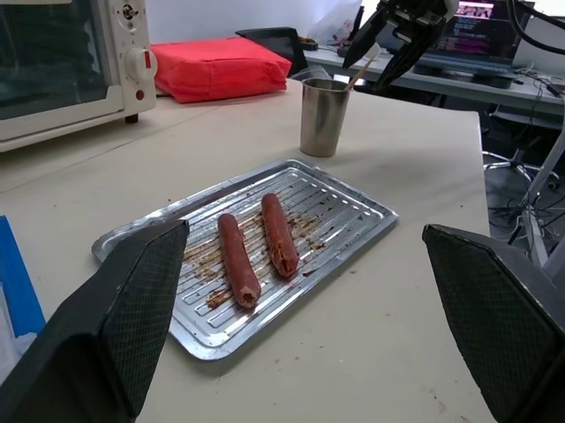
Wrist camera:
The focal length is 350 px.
1. So which is further, the spot at 51,289 or the spot at 348,159?
A) the spot at 348,159
B) the spot at 51,289
A)
2. Tell me how far into the scene the spot at 112,42 sits, measured from the camera.
A) 26.2 cm
B) 65.2 cm
C) 16.6 cm
D) 41.3 cm
D)
3. Depth check: which is nearer the camera, the spot at 427,25 or the spot at 146,22?
A) the spot at 146,22
B) the spot at 427,25
B)
4. How much distance separates the camera from the spot at 108,181?
A) 64.0 cm
B) 36.0 cm
C) 113.7 cm
B)
5. What's the z-distance of the spot at 508,328 from the camera?
A) 11.1 cm
B) 6.6 cm
C) 3.9 cm
B)
6. What's the as-the-crow-flies distance from the spot at 146,22 to the spot at 427,25?
A) 33.8 cm
B) 68.5 cm
C) 16.7 cm
D) 139.0 cm
A)
